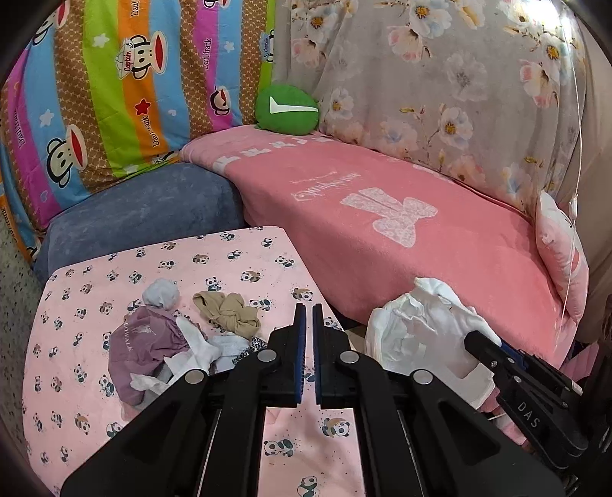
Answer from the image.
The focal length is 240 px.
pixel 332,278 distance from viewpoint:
22.9 in
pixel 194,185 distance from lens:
27.9 in
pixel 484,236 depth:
21.4 in
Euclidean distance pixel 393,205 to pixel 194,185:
24.9 in
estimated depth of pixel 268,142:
36.6 in
